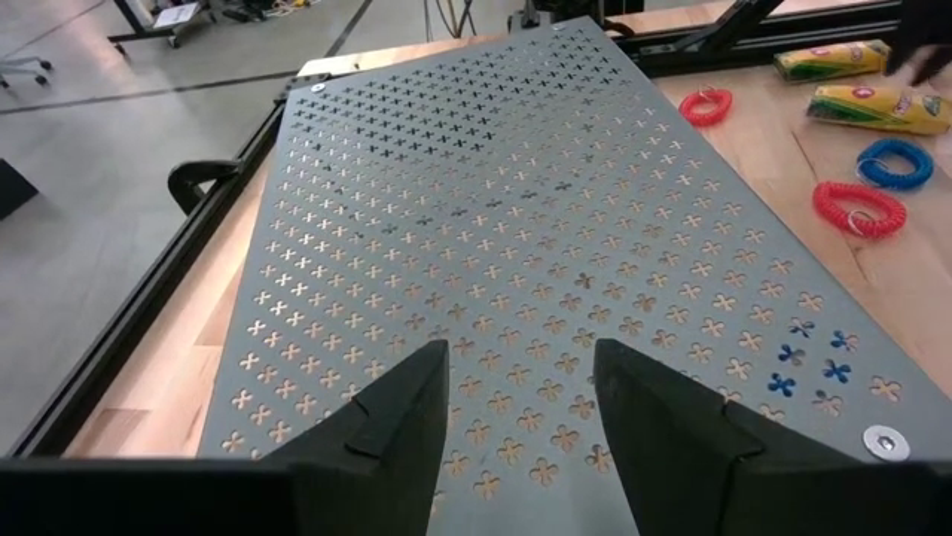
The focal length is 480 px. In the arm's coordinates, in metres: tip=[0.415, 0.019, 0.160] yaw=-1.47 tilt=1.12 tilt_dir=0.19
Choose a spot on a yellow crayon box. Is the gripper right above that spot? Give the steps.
Yellow crayon box: pixel (884, 109)
Where the gripper would land: (540, 432)
Gap right in the picture: about 0.294 m
Gap up in the picture: about 0.302 m
Picture right, in the arm's axes = (cos(yaw), sin(yaw)) = (cos(-1.47), sin(-1.47)) = (0.101, -0.995)
Picture up, in the arm's axes = (-sin(yaw), cos(yaw)) = (0.995, 0.101)
Move = gap right * picture right + gap up * picture up = 0.294 * (0.101, -0.995) + 0.302 * (0.995, 0.101) = (0.330, -0.262) m
Target = tip + move = (0.415, 0.019) + (0.330, -0.262) = (0.745, -0.243) m
Distance to move = sqrt(0.330^2 + (-0.262)^2) = 0.421 m
Lined up (within 0.02 m)? 0.421 >= 0.02, so no
